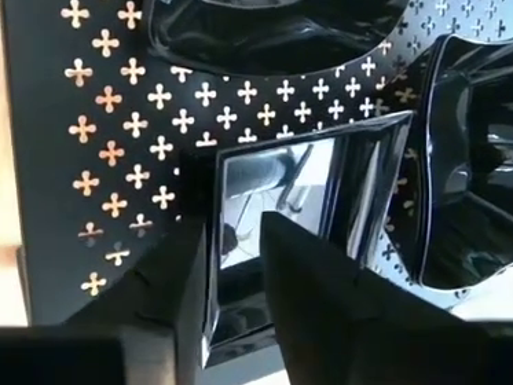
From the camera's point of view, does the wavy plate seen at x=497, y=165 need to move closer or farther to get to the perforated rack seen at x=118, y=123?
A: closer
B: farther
A
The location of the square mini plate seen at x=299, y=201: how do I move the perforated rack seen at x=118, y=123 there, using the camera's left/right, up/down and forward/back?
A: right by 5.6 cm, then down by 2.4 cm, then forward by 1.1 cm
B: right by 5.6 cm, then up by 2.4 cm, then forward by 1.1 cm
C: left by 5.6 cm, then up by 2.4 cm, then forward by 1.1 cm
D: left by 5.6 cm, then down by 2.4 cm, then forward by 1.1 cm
A
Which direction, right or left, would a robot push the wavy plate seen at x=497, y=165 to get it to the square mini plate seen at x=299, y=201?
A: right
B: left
B
